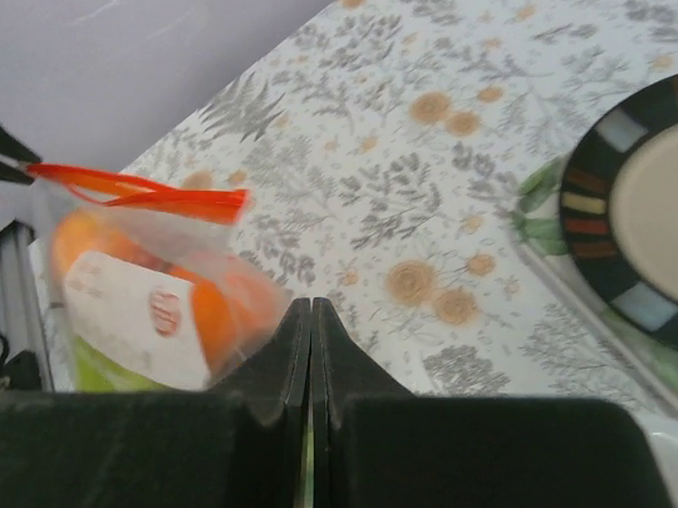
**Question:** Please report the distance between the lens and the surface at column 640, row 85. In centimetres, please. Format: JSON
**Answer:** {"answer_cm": 40.2}

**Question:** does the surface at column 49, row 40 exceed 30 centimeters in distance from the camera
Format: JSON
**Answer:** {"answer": true}

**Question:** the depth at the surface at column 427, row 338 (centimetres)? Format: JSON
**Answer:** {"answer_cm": 36.7}

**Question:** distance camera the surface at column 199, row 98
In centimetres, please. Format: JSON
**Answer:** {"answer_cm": 64.3}

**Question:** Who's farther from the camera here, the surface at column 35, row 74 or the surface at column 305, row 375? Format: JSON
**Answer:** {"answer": "surface at column 35, row 74"}

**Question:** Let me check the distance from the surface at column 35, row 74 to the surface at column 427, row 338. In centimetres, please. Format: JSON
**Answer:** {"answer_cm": 51.0}

